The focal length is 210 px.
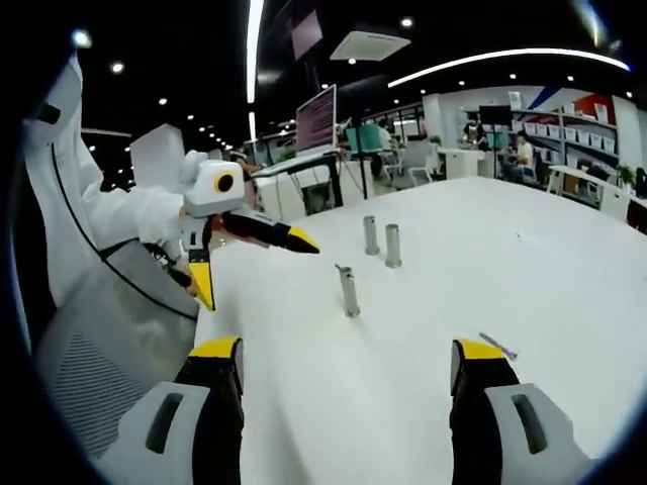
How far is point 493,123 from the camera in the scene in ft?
7.921

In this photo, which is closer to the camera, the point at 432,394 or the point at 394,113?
the point at 432,394

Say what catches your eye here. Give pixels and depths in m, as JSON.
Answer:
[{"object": "monitor", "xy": [314, 118], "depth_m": 0.713}]

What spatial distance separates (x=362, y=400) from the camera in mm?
146

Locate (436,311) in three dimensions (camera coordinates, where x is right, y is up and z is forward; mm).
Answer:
(113, -74, 222)

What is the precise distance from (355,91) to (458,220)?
168.3cm

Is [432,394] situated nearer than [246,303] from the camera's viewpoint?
Yes

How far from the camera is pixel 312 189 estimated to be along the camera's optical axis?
2243 millimetres

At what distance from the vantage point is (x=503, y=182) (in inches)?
29.52

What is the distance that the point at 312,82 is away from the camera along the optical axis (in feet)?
2.238

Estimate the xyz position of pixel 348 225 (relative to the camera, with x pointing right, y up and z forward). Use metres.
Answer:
(0.025, 0.053, 0.517)

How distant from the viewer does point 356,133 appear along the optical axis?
1674 millimetres

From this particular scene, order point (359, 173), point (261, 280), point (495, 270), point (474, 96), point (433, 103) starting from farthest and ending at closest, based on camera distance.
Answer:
point (433, 103) > point (474, 96) > point (359, 173) > point (261, 280) > point (495, 270)

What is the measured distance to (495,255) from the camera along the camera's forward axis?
0.953 feet

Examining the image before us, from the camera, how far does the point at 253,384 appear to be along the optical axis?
0.559 ft

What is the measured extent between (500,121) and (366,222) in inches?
150.95

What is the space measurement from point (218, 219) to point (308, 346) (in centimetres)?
20.3

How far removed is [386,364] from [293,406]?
0.308 feet
